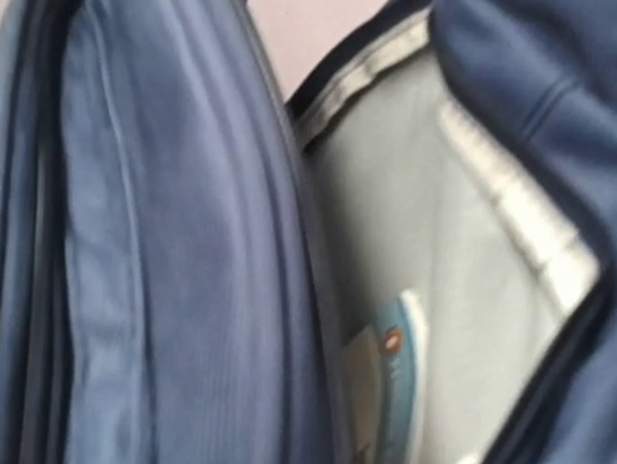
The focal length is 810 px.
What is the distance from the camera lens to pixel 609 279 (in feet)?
0.487

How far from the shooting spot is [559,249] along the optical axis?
165 millimetres

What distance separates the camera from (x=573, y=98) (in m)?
0.168

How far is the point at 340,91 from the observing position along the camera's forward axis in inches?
10.48

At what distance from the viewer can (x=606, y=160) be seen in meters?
0.165

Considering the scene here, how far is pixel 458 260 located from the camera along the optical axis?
19.9 cm

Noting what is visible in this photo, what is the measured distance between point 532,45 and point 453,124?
35 millimetres

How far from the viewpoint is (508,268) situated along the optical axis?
7.24 inches

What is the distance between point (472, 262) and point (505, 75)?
46 mm

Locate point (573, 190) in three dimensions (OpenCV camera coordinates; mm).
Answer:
(57, -9, 167)

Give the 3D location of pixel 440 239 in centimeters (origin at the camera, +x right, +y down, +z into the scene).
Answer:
(3.4, 0.2, 20.6)

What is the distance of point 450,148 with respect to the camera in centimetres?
20.8

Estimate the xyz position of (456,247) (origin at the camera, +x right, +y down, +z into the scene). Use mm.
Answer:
(37, 4, 200)

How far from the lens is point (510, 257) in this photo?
0.184m
